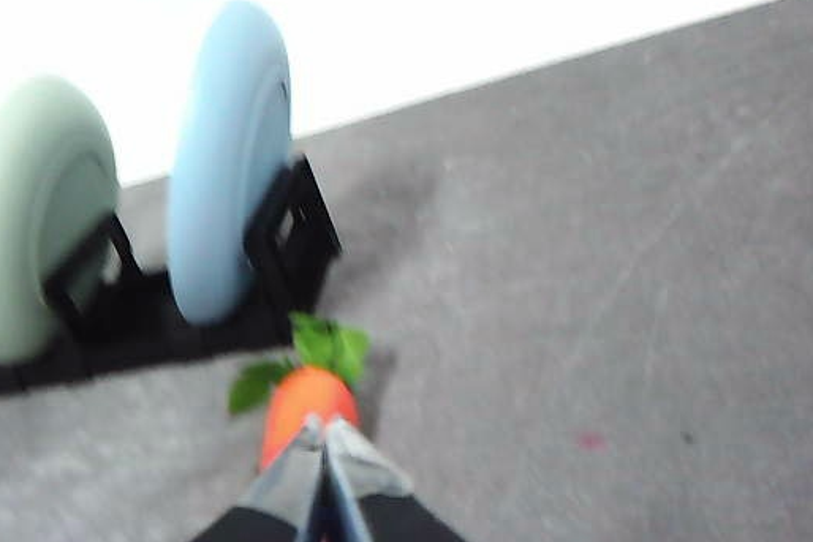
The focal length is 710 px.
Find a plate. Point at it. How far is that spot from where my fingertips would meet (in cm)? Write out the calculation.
Where the fingertips would meet: pixel (325, 440), depth: about 13.4 cm
Plate: pixel (234, 150), depth: about 38.0 cm
Ahead = object depth - fingertip depth = 38.0 - 13.4 = 24.6 cm
Right of the fingertips: about -4.8 cm
Down from the fingertips: about -10.7 cm
Total distance = sqrt(ahead^2 + right^2 + down^2) = sqrt(24.6^2 + (-4.8)^2 + (-10.7)^2) = 27.3 cm
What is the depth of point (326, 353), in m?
0.38
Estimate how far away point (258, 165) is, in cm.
41.9
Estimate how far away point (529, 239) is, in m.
0.46
